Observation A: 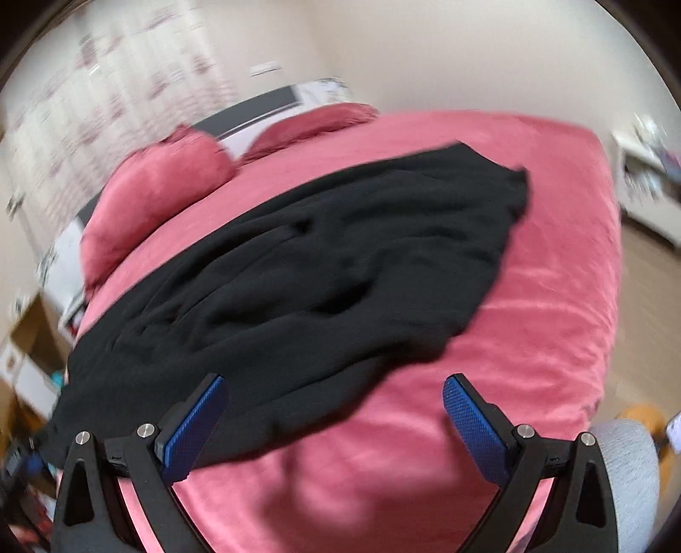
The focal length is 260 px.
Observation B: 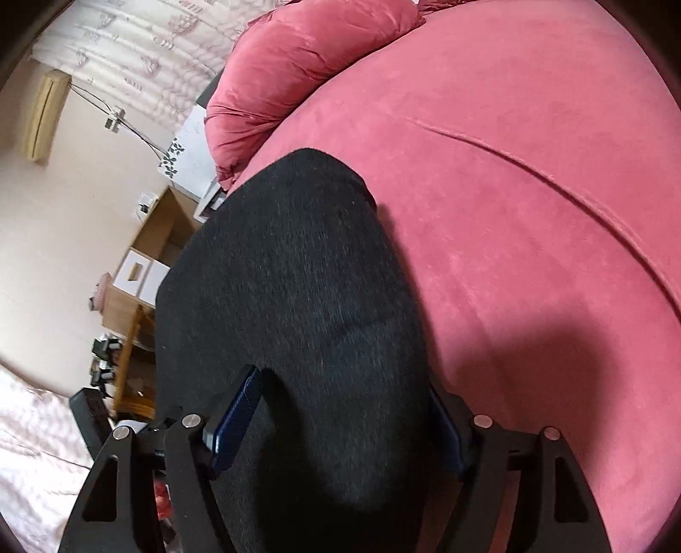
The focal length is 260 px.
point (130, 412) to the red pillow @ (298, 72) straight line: 1480 millimetres.
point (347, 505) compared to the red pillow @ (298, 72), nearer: Point (347, 505).
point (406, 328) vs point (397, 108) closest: Point (406, 328).
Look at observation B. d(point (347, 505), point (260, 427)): 54 millimetres.
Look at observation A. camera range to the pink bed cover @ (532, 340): 159 millimetres.
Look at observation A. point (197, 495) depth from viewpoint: 143 millimetres.
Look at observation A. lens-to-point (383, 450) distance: 147 millimetres.
